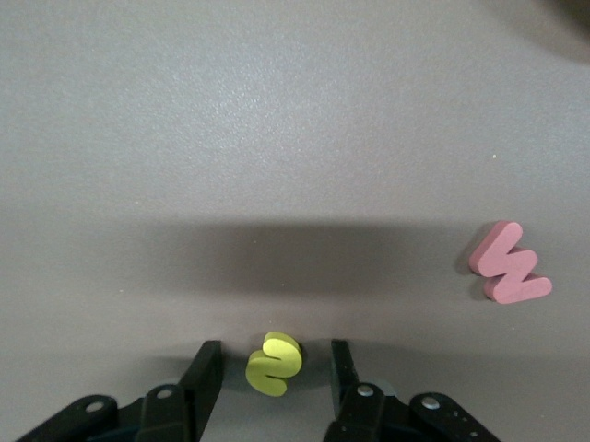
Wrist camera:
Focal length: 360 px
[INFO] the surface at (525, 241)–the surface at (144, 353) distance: 170 mm
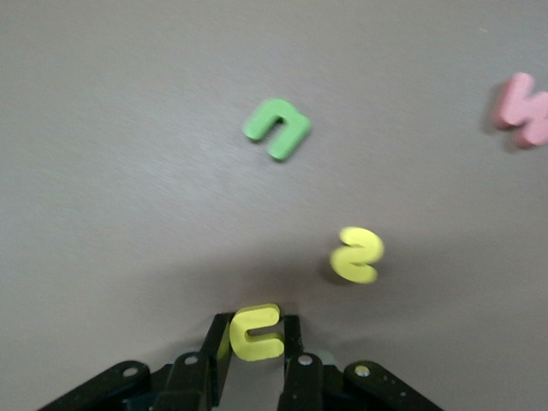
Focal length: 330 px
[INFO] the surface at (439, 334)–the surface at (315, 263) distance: 68 mm
